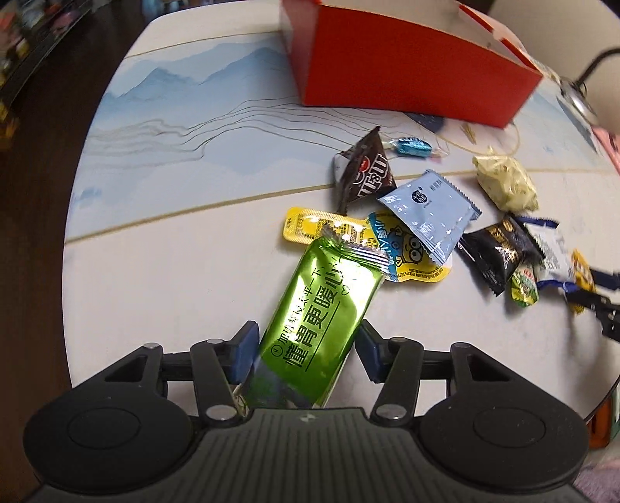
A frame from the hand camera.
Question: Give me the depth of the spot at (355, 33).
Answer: Estimated at 17.8 centimetres.

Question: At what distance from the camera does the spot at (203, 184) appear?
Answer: Roughly 20.6 centimetres.

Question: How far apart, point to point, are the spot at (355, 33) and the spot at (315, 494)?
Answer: It comes to 26.3 centimetres.

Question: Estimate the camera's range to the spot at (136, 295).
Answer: Looks like 16.8 centimetres.

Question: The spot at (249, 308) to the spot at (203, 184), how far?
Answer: It comes to 10.2 centimetres.

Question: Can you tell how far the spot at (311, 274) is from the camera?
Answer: It's about 14.9 centimetres away.

